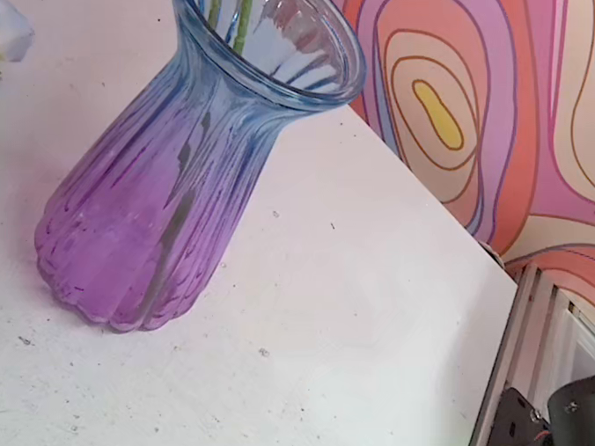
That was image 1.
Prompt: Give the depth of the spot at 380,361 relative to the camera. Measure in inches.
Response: The camera is 20 inches from the spot at 380,361.

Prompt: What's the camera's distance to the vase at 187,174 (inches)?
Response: It's about 13 inches away.

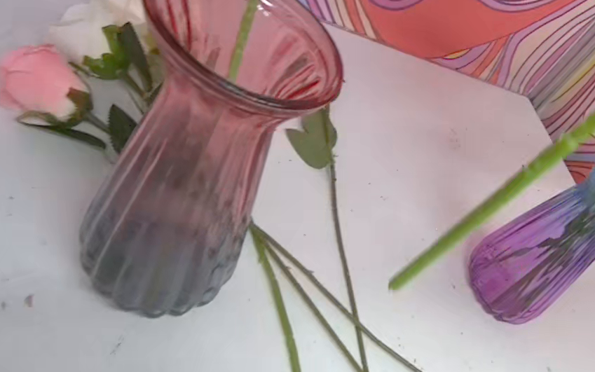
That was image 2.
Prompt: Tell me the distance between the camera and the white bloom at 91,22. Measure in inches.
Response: Depth: 18 inches.

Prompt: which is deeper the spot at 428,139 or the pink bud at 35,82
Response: The spot at 428,139 is more distant.

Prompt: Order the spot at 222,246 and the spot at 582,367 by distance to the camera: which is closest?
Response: It looks like the spot at 222,246 is nearer.

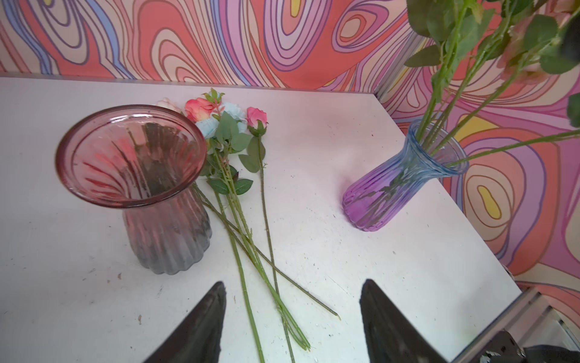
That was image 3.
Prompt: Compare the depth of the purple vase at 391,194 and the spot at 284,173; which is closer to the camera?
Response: Pretty sure it's the purple vase at 391,194.

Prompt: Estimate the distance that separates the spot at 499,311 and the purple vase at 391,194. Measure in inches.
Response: Around 15 inches, point to point.

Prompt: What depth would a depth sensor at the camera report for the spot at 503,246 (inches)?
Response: Around 22 inches.

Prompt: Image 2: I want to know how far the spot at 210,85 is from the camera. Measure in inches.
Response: I'd say 9 inches.

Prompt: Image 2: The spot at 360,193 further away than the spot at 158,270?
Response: Yes.

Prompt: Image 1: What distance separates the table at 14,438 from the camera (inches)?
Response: Its depth is about 14 inches.

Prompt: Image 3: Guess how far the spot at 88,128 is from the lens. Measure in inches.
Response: 6 inches.

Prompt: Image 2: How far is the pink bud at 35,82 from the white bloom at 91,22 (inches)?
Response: Around 3 inches.

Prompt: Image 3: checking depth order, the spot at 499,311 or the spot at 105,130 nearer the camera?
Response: The closer one is the spot at 105,130.

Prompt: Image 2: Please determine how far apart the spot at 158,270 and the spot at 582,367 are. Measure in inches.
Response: I'd say 20 inches.

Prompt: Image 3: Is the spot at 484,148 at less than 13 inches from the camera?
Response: No.

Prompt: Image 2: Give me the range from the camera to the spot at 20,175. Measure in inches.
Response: I'd estimate 16 inches.

